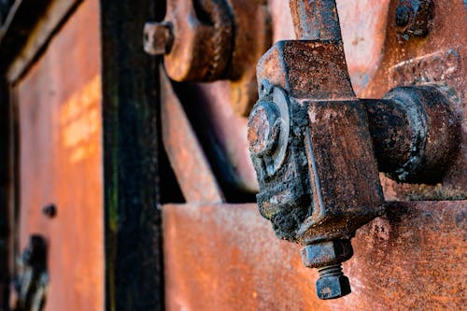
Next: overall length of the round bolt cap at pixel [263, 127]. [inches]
1.4 inches.

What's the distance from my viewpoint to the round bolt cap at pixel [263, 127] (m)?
0.529 meters.

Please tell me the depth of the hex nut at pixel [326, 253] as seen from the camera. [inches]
20.1 inches.

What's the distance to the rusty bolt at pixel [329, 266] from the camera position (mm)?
513 millimeters.

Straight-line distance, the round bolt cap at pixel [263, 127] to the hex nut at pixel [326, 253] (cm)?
9.6 centimeters.

